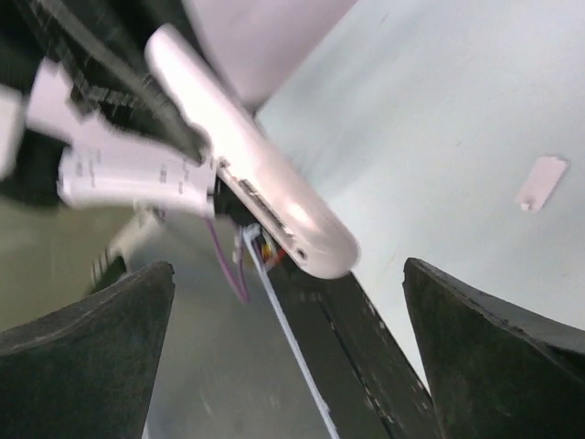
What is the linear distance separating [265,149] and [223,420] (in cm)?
53.7

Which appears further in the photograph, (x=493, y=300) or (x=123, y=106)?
(x=123, y=106)

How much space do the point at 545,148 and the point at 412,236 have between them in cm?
16.9

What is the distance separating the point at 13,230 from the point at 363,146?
117.08 inches

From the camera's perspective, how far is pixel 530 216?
407mm

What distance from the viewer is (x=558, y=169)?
40.3 cm

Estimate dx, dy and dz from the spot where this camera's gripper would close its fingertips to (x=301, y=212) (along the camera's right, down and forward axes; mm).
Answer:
(5, -20, 10)

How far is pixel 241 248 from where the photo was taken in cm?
66.7

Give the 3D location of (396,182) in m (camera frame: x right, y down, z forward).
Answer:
(0.137, -0.049, 0.522)

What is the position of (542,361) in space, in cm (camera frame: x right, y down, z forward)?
(4.3, 2.5, 6.8)

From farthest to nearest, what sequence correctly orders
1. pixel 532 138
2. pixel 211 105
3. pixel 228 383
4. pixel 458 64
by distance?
pixel 228 383 → pixel 458 64 → pixel 532 138 → pixel 211 105

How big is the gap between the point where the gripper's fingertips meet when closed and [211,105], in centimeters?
7.9

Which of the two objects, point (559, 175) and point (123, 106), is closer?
point (123, 106)

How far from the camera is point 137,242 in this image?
91.3cm

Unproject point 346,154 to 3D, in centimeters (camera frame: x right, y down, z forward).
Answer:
(8.2, -9.8, 59.3)

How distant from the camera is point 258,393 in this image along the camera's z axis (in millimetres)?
552

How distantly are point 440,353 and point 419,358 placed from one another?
0.352 meters

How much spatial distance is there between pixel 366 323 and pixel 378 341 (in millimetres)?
26

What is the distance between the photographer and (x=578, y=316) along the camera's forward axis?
35.6cm

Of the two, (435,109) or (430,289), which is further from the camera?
(435,109)

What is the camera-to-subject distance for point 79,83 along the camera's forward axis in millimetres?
207

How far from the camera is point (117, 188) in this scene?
490 millimetres

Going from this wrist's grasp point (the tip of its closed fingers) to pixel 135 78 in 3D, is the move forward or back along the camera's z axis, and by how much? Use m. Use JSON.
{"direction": "forward", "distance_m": 0.033}

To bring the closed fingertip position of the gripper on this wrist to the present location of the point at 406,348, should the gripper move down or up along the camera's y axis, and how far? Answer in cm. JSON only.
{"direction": "down", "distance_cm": 12.9}

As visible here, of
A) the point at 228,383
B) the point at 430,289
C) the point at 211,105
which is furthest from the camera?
the point at 228,383

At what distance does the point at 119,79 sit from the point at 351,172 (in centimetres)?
42.0

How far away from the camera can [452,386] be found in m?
0.105
